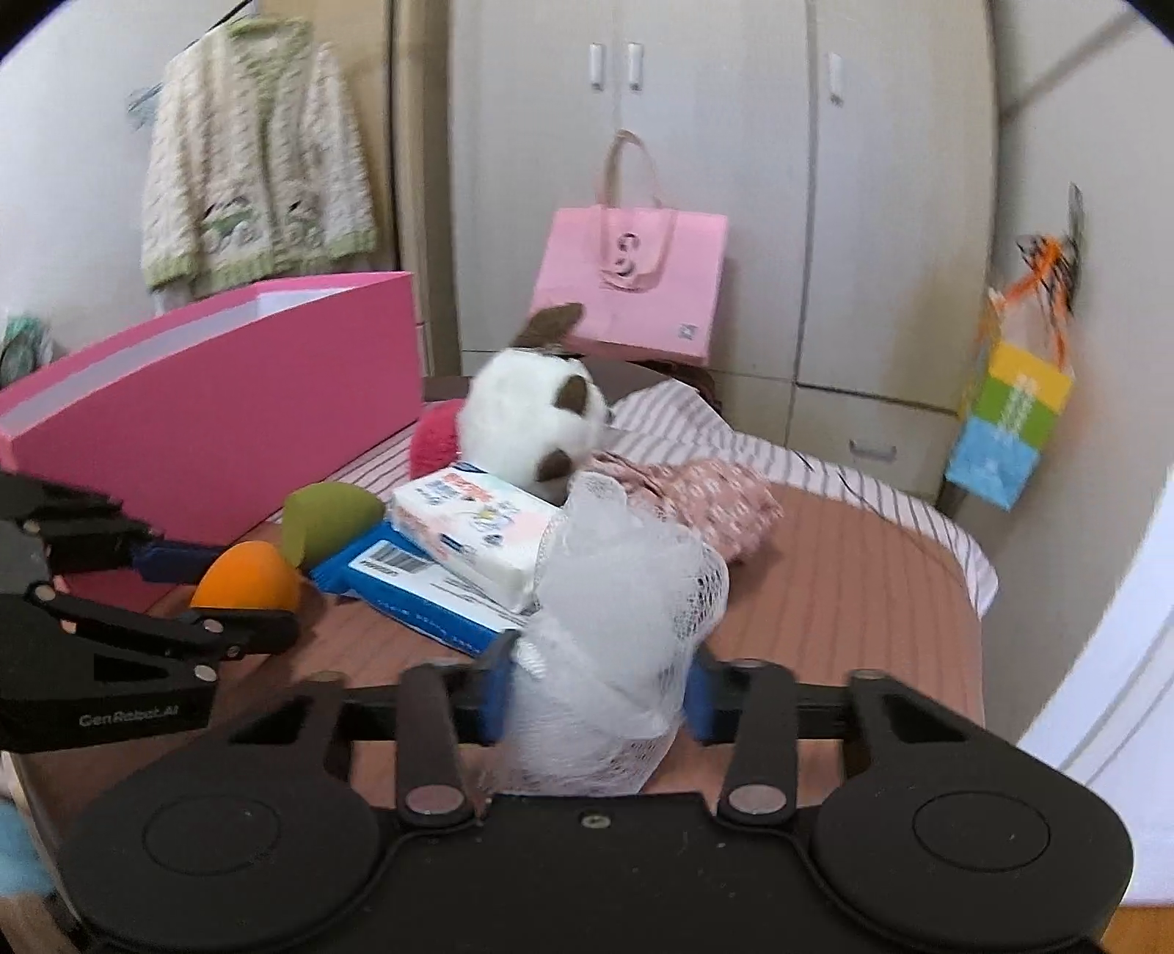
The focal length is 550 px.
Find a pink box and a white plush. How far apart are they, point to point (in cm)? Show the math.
Pink box: at (238, 398), depth ≈ 23.4 cm
White plush: at (511, 422), depth ≈ 23.8 cm
Offset across the image ≈ 14.8 cm
Depth offset = 23.8 - 23.4 = 0.4 cm
Total distance = sqrt(offset across the image^2 + depth offset^2) = sqrt(14.8^2 + 0.4^2) = 14.8 cm
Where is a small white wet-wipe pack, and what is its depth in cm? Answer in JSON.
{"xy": [467, 518], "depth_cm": 20.4}
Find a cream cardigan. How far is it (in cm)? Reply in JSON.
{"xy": [258, 187], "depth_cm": 80.8}
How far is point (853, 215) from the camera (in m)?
0.757
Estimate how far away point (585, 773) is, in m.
0.112
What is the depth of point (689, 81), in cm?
71.3
